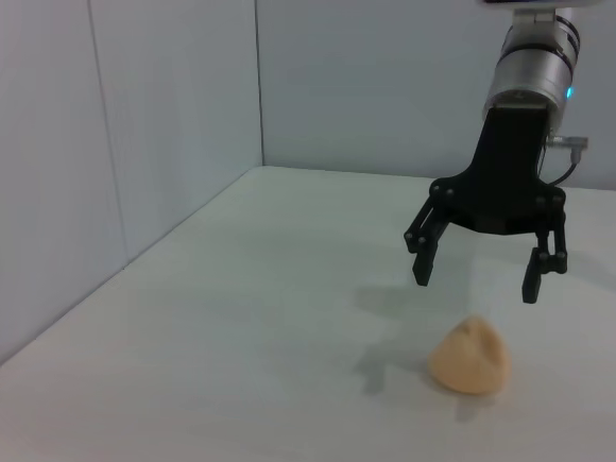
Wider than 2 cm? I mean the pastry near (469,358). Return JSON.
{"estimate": true}
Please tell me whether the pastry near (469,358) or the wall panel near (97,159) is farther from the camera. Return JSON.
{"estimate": "wall panel"}
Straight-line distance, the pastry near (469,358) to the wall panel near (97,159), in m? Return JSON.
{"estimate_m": 0.382}
